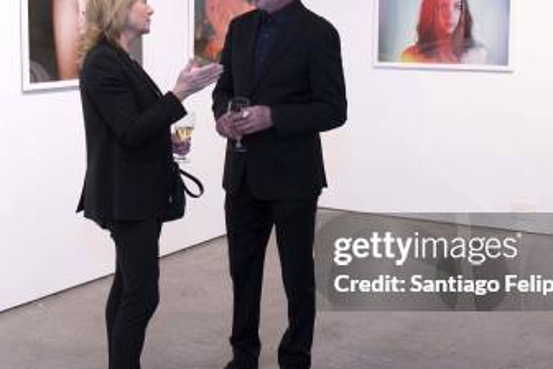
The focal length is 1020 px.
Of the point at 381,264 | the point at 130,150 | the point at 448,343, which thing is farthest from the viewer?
the point at 381,264

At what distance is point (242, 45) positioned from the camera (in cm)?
484

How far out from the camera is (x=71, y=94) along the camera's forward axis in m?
6.80

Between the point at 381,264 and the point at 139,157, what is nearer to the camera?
the point at 139,157

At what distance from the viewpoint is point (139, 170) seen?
13.3ft

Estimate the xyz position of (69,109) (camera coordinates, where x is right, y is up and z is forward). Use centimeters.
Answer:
(-139, 50, 679)

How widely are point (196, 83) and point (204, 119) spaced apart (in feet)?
13.3

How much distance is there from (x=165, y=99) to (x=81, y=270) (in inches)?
129

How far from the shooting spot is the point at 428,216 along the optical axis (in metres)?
9.24

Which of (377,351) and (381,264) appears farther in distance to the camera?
(381,264)

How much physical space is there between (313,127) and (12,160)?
252 cm

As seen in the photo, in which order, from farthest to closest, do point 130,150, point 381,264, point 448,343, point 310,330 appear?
1. point 381,264
2. point 448,343
3. point 310,330
4. point 130,150

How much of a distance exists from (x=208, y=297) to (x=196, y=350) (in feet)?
3.52

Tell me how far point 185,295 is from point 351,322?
1163 millimetres

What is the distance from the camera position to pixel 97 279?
23.5ft

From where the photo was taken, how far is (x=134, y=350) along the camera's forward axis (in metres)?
4.23

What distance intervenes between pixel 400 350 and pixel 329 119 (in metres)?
1.72

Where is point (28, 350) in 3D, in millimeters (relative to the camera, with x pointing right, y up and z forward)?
(-1374, -918, 5643)

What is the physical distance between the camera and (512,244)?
852 centimetres

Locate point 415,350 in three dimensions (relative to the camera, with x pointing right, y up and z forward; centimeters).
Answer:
(78, -92, 581)

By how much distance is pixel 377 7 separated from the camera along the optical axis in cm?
924

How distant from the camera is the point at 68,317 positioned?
6263mm

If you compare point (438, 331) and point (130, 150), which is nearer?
point (130, 150)
